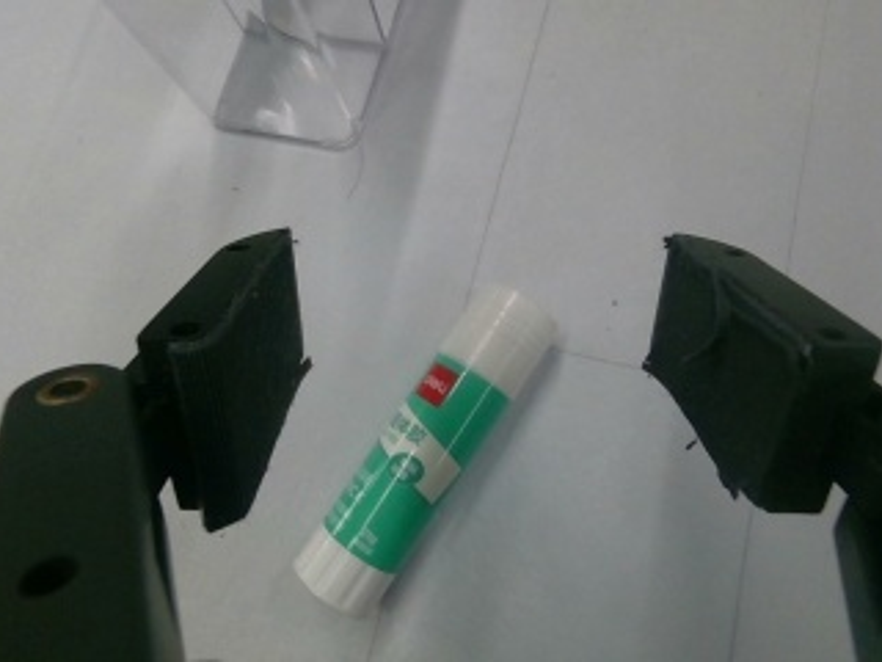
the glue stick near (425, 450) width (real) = 2.3 cm
